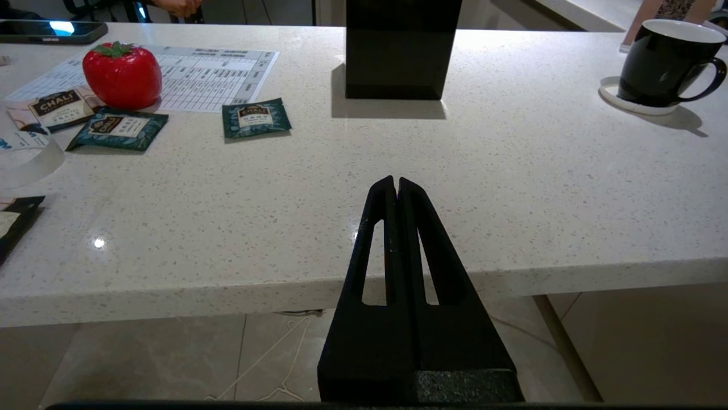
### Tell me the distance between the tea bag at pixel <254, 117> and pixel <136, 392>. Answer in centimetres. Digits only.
96.4

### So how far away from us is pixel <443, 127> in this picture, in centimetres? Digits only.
44.3

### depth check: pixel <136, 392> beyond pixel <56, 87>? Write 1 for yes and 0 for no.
1

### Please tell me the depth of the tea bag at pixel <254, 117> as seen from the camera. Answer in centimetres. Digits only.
42.3

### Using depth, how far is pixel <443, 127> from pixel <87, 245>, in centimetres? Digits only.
37.2

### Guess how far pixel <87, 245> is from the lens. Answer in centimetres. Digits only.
28.8

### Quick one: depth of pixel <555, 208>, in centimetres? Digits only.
34.4

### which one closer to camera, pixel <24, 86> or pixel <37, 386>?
pixel <24, 86>

